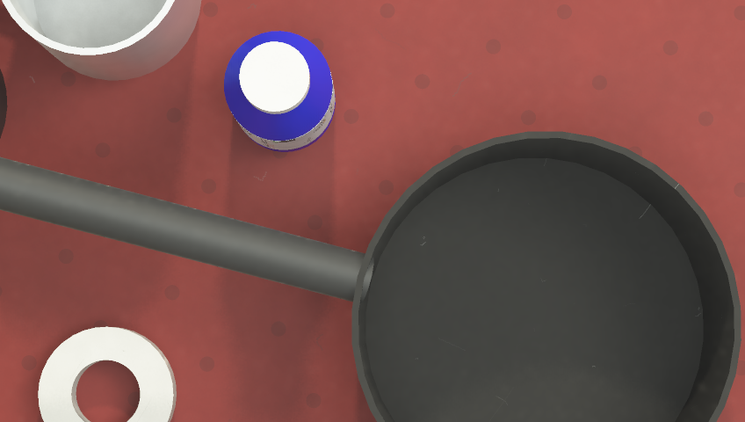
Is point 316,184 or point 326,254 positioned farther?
point 316,184

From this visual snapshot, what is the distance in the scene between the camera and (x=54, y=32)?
1.250 meters

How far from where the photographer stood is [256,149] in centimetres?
125.1

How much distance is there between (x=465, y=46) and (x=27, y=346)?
25.1 cm

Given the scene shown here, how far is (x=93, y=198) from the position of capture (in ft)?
3.720

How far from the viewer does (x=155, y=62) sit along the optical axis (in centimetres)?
123.2

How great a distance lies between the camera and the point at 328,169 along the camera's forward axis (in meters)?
1.251

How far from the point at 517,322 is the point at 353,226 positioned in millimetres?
89

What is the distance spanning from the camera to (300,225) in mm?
1249

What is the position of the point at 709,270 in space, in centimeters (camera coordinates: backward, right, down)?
(-119.7, 15.2, 2.7)

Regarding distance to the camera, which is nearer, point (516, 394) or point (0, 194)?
point (0, 194)

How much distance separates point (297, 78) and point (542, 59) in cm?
16.6

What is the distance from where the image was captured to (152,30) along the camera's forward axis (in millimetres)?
1142

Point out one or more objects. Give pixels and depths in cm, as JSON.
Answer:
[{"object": "bottle", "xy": [280, 90], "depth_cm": 113.2}]

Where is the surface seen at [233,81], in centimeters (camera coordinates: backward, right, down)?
(-115.9, -6.1, -5.7)

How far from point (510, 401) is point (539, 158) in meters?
0.115

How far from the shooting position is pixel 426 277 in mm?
1244
